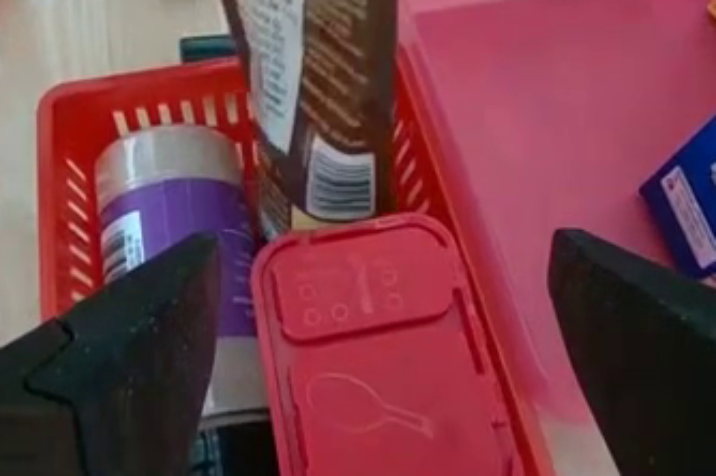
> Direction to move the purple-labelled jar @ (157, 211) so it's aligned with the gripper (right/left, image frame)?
Right.
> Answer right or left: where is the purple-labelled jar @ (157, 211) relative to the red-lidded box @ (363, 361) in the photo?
Left.
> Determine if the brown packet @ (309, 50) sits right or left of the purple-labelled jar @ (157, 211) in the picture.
Right.
